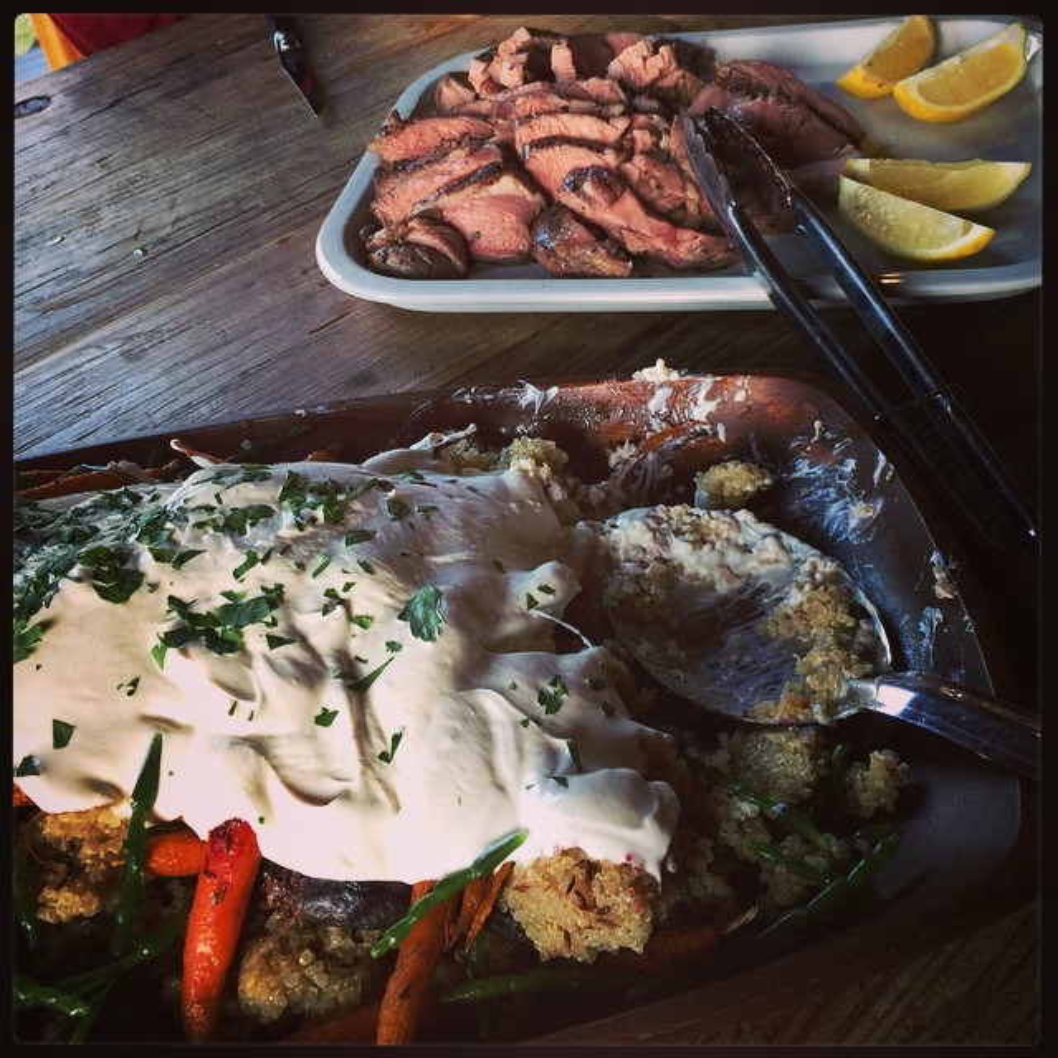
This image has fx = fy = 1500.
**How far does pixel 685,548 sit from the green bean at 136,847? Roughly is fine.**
21cm

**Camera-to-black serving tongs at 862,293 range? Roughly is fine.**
59cm

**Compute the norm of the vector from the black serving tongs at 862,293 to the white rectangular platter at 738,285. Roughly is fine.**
6cm

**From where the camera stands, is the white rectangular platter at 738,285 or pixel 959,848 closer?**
pixel 959,848

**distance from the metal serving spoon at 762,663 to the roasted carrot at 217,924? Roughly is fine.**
20cm

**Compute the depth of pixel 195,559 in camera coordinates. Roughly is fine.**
47cm

